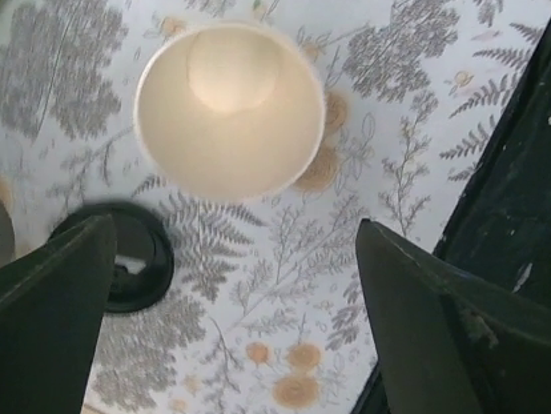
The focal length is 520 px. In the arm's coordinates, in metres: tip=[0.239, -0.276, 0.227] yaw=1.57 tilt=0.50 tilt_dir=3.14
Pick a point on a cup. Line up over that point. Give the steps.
Cup: pixel (230, 95)
Going straight down, the gripper lands at: (238, 77)
Offset right in the image ≈ -0.005 m
Offset up in the image ≈ -0.011 m
Image right, in the arm's axes = (cos(yaw), sin(yaw)) = (cos(1.57), sin(1.57)) = (0.001, 1.000)
Image up, in the arm's axes = (-sin(yaw), cos(yaw)) = (-1.000, 0.001)
Move = offset right × image right + offset up × image up = -0.005 × (0.001, 1.000) + (-0.011) × (-1.000, 0.001) = (0.011, -0.005) m
New position = tip + move = (0.239, -0.276) + (0.011, -0.005) = (0.250, -0.281) m
Length of the move = √(0.011² + (-0.005)²) = 0.012 m
Lined up to begin with (within 0.02 m)? 0.012 < 0.02, so yes
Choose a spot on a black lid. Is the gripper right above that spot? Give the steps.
Black lid: pixel (145, 248)
Going straight down, the gripper lands at: (238, 77)
Offset right in the image ≈ -0.067 m
Offset up in the image ≈ -0.124 m
Image right, in the arm's axes = (cos(yaw), sin(yaw)) = (cos(1.57), sin(1.57)) = (0.001, 1.000)
Image up, in the arm's axes = (-sin(yaw), cos(yaw)) = (-1.000, 0.001)
Move = offset right × image right + offset up × image up = -0.067 × (0.001, 1.000) + (-0.124) × (-1.000, 0.001) = (0.124, -0.067) m
New position = tip + move = (0.239, -0.276) + (0.124, -0.067) = (0.363, -0.343) m
Length of the move = √(0.124² + (-0.067)²) = 0.141 m
Lined up (within 0.02 m)? 0.141 ≥ 0.02, so no
